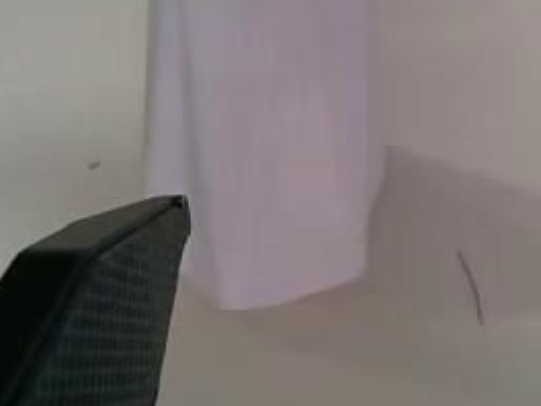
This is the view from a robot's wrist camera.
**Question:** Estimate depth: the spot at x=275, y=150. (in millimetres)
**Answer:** 210 mm

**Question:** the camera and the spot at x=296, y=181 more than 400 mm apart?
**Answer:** no

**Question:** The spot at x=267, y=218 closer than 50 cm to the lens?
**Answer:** yes

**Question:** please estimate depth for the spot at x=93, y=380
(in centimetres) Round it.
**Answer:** 8 cm

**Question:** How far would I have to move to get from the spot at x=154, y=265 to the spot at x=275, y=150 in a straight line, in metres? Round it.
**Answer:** 0.12 m

